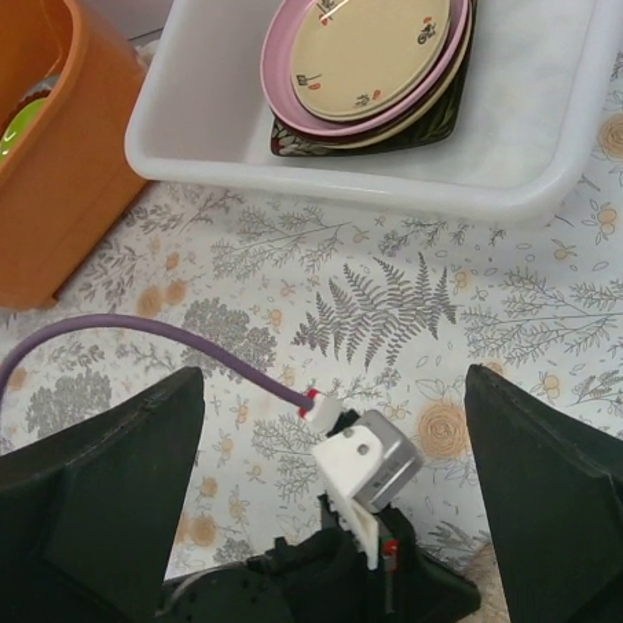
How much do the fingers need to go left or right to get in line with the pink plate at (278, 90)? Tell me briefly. Maybe 5.6 cm to the left.
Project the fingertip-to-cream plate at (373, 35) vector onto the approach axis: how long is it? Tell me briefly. Roughly 39.9 cm.
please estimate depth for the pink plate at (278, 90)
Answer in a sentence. I'd say 49.7 cm.
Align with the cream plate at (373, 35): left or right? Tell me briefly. From what I can see, right.
